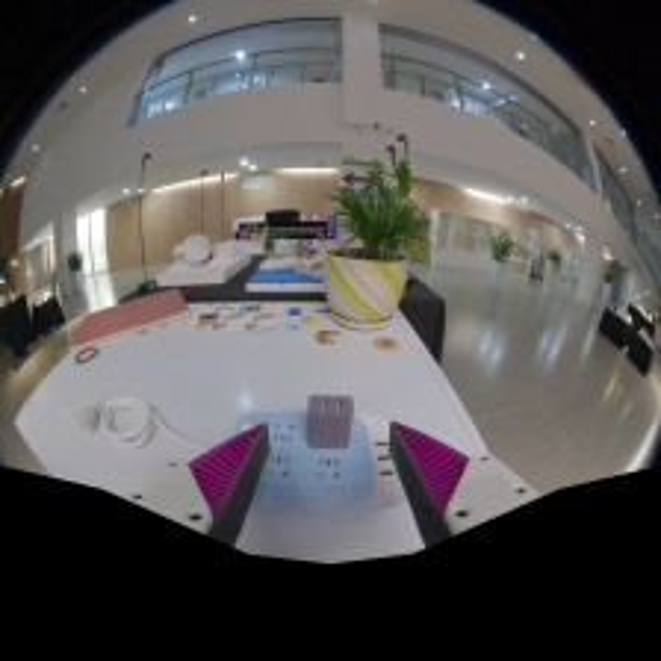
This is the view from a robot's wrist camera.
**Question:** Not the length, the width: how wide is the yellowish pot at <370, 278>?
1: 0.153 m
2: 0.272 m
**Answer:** 1

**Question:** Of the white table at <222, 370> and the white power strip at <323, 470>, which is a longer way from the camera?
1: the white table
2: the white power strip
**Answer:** 1

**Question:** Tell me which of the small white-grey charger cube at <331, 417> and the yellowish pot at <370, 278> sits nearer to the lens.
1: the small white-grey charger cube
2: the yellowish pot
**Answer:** 1

